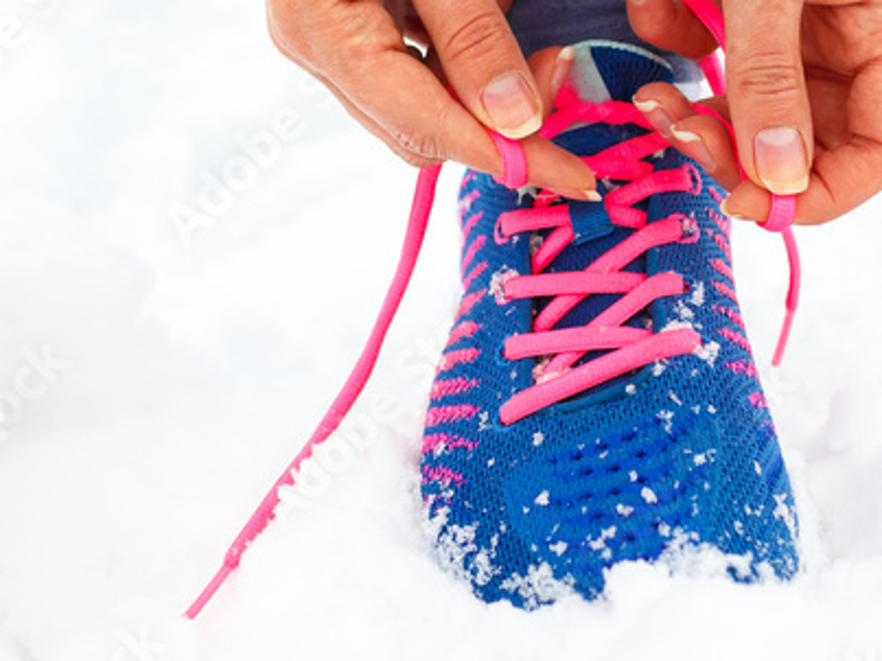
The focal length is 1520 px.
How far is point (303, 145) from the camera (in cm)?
60.0
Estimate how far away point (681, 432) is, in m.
0.38
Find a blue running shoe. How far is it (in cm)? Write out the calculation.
Location: (600, 370)
Edges: (600, 42), (600, 589)
Apparent size = 589 - 42 = 547 px
Real size: about 14.1 cm
Distance from the camera = focal length * real size / apparent size = 1520 * 14.1 / 547 = 39.2 cm
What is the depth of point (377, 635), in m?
0.35
